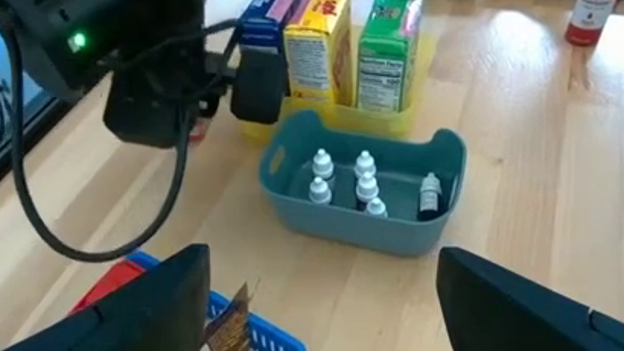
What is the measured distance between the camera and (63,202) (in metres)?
0.469

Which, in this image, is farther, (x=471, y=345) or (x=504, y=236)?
(x=504, y=236)

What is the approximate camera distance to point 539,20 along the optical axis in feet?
1.986

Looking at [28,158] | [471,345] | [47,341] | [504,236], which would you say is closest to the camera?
[47,341]

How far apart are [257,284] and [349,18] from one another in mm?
244

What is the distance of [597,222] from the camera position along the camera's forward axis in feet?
1.347

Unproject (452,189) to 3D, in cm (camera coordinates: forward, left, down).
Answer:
(39.9, -11.1, 1.1)

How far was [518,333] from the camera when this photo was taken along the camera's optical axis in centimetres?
7.8

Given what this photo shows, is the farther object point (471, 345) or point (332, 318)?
point (332, 318)

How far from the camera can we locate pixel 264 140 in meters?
0.505

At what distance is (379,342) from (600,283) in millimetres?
169

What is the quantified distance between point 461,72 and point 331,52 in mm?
202

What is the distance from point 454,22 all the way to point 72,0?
1.589 ft

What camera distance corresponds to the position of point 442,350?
0.349m

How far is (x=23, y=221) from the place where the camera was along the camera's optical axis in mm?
457

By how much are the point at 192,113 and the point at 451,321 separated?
281 mm

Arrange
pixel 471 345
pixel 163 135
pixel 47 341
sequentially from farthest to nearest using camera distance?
pixel 163 135, pixel 471 345, pixel 47 341

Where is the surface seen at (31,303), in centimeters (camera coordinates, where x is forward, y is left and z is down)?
(39.6, 23.7, 10.8)

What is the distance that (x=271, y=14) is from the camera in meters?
0.423

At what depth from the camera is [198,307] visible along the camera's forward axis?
93mm

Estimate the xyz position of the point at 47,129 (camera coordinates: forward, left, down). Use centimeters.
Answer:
(54.4, 30.3, -5.2)

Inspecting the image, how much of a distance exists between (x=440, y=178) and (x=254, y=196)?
166 millimetres

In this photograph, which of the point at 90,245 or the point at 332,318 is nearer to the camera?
the point at 332,318
